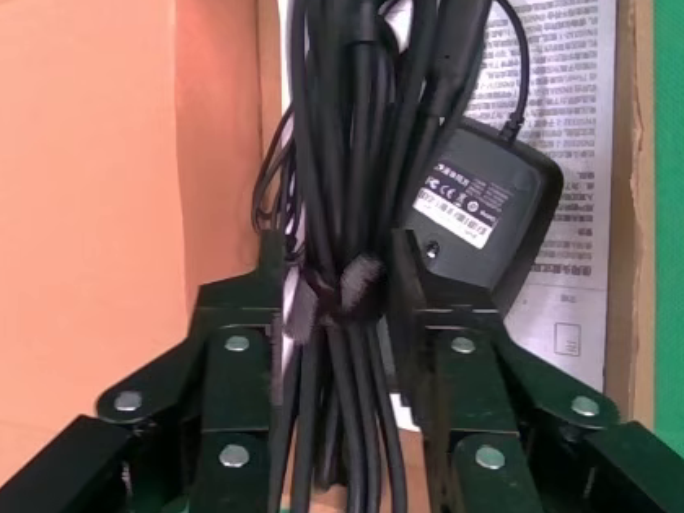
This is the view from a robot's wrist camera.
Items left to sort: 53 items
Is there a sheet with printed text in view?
Yes, a white sheet with printed text is in view.
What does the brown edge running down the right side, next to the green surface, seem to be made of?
Cardboard
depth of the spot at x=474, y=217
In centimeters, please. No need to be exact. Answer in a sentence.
The spot at x=474, y=217 lies at roughly 24 centimeters from the camera.
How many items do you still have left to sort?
53 items
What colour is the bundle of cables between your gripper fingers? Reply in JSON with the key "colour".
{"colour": "black"}
